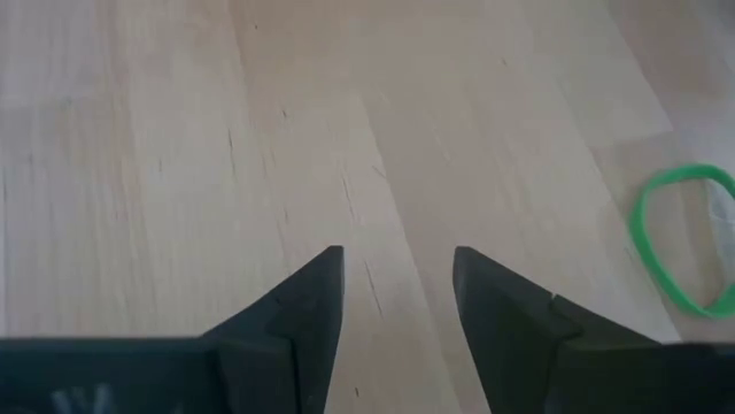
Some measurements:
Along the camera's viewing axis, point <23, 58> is 6 inches out.
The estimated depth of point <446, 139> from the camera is 6 inches.
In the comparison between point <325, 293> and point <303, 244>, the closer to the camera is point <325, 293>.
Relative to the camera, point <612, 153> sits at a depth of 7 inches.
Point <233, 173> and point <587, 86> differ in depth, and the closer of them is point <233, 173>.
